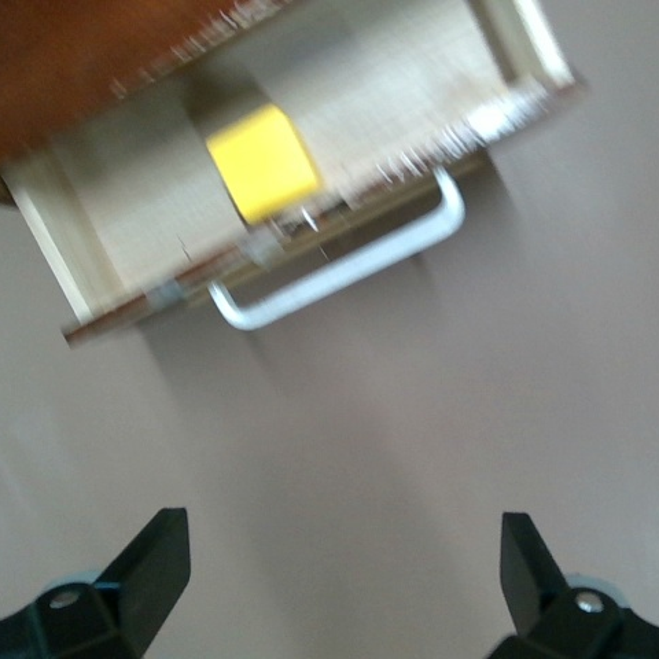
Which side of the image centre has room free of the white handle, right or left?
left
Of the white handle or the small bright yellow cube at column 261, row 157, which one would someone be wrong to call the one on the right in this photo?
the small bright yellow cube
